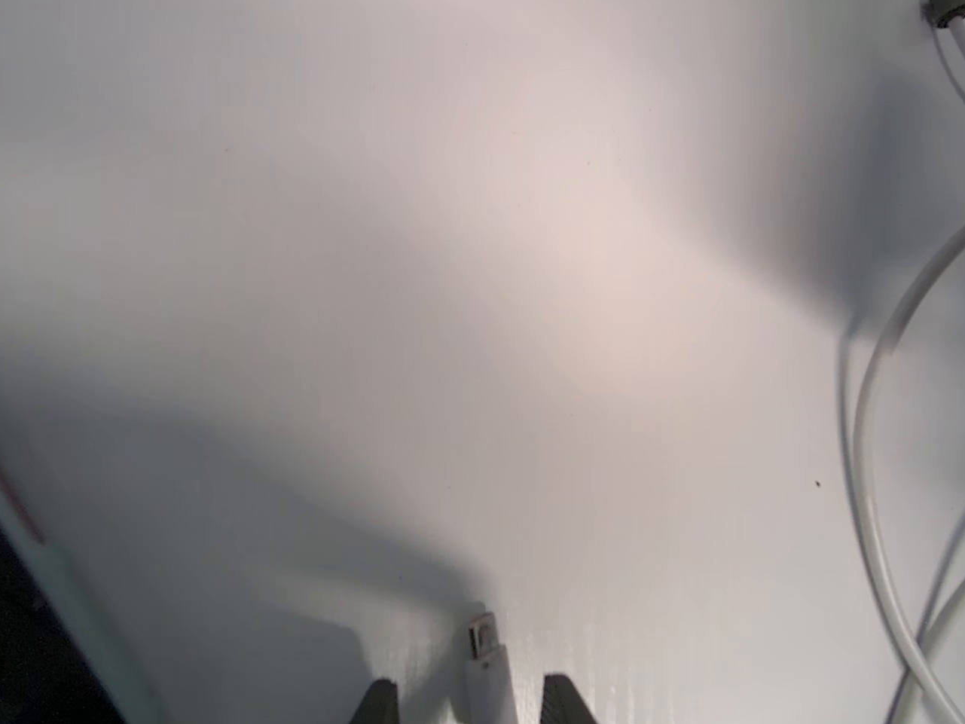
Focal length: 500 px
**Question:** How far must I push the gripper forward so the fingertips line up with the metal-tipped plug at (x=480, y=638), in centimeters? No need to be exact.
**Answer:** 1cm in the pointing direction.

